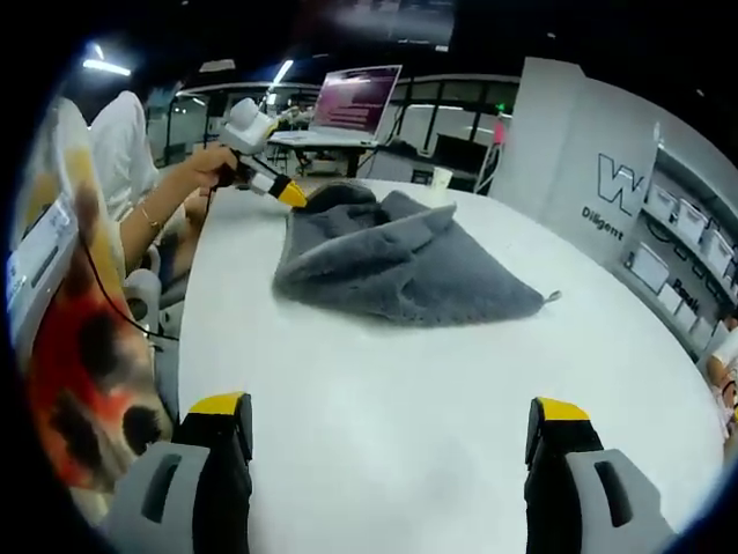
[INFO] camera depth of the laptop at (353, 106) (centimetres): 59.7
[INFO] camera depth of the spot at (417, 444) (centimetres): 12.5
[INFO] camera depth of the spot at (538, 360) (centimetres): 19.8
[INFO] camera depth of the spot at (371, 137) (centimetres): 57.3
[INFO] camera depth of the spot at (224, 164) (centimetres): 28.6
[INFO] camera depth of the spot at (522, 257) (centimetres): 44.2
